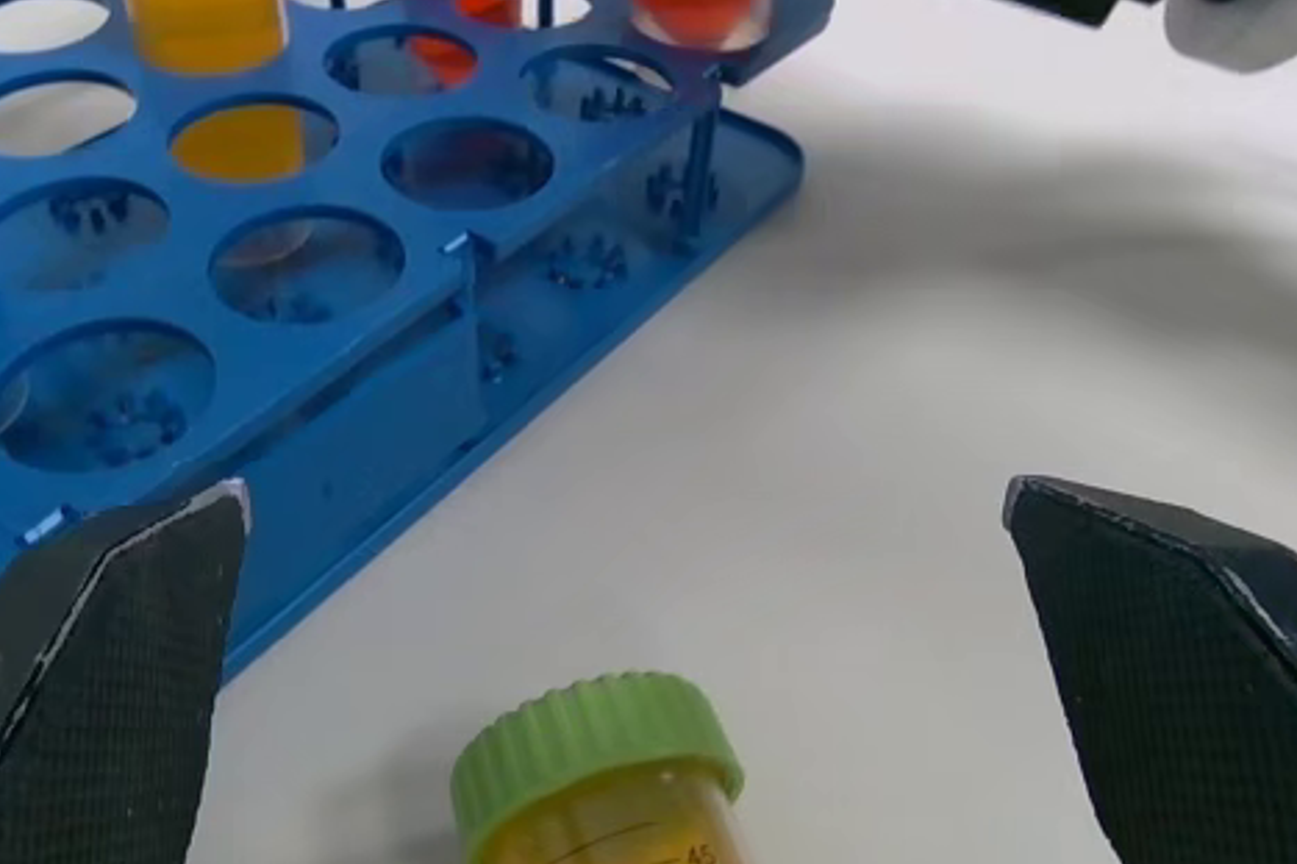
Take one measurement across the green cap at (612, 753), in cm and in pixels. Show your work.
Actual span ≈ 3.5 cm
Edges: (454, 807), (714, 719)
Span in pixels = sqrt((714 - 454)^2 + (807 - 719)^2) = 274 px
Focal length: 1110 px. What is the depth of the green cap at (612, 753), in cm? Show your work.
Distance from the camera = focal length * actual span / span in pixels = 1110 * 3.5 / 274 = 14.2 cm
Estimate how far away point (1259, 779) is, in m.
0.067
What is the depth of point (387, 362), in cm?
16.6
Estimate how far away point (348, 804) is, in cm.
15.3
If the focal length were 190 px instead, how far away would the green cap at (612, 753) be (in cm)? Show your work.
Distance from the camera = focal length * actual span / span in pixels = 190 * 3.5 / 274 = 2.4 cm
